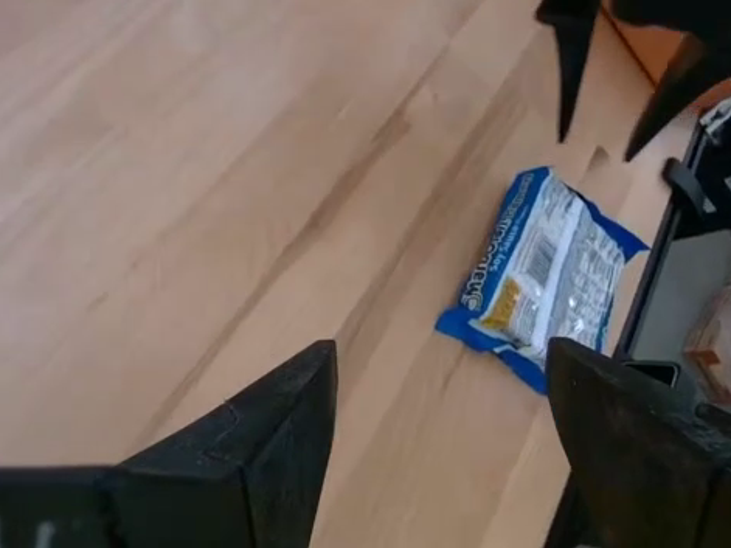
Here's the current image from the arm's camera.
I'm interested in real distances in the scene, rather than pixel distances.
Q: Can you measure the point at (725, 266) to the point at (415, 235)?
A: As the crow flies, the point at (725, 266) to the point at (415, 235) is 217.4 centimetres.
Q: Find the distance between the point at (275, 460) and the camera.
A: From the lens, the point at (275, 460) is about 6.7 centimetres away.
Q: Quick sanity check: the point at (725, 266) more than 300 centimetres out from the camera?
A: no
Q: Give me the direct distance from the point at (679, 174) to the point at (370, 78).
A: The 3D distance between the point at (679, 174) and the point at (370, 78) comes to 30.1 centimetres.
